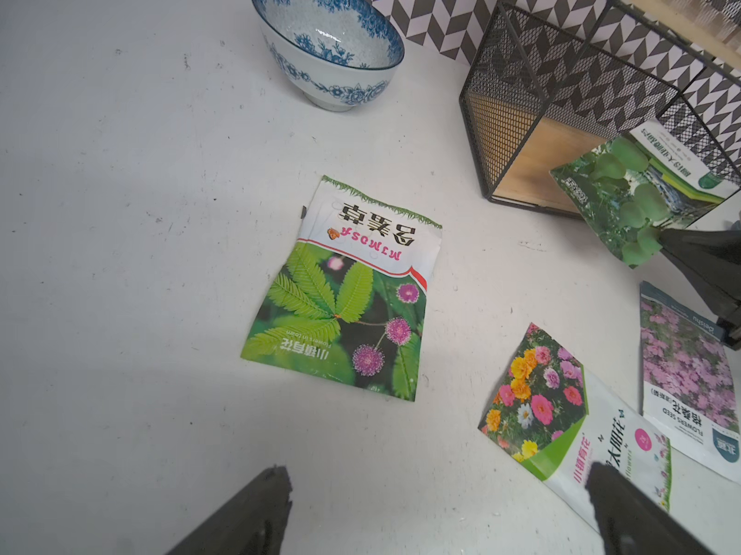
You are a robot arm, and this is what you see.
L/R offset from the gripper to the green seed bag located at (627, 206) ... 0.20 metres to the right
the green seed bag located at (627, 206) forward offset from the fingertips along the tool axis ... 0.23 metres
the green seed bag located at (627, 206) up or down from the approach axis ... up
